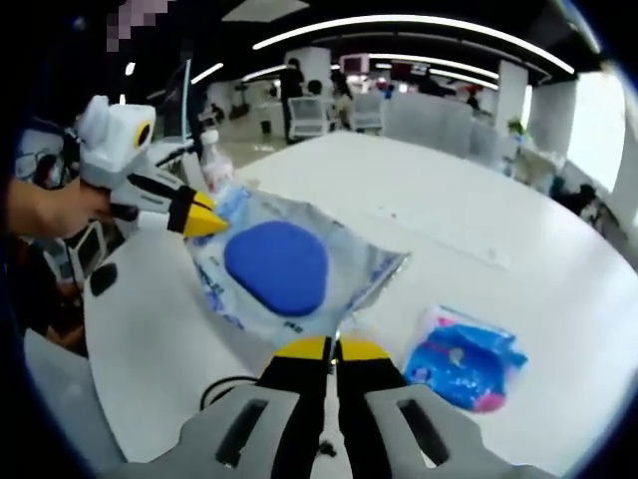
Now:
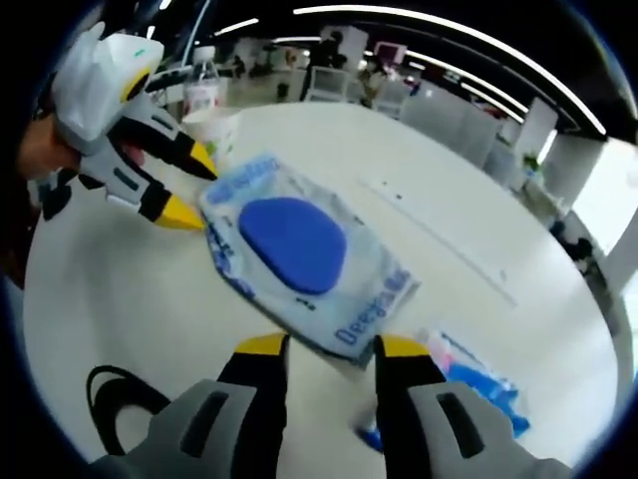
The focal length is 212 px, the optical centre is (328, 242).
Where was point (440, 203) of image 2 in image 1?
[427, 208]
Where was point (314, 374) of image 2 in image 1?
hidden
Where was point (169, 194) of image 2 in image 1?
moved
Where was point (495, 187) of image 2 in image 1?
[480, 170]
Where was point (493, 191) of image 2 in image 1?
[478, 175]
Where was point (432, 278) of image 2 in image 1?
[427, 270]
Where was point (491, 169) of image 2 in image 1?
[478, 148]
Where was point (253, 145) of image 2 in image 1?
hidden
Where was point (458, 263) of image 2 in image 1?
[447, 254]
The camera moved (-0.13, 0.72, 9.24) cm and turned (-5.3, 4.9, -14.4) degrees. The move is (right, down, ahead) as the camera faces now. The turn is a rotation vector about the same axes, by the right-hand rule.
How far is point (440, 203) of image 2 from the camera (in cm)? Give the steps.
Same point in image 1: (427, 208)
Lens distortion: too large to triangulate
Estimated depth ~ 30.9 cm
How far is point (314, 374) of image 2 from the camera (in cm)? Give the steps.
Same point in image 1: hidden, so can't triangulate
Estimated depth ~ 11.9 cm
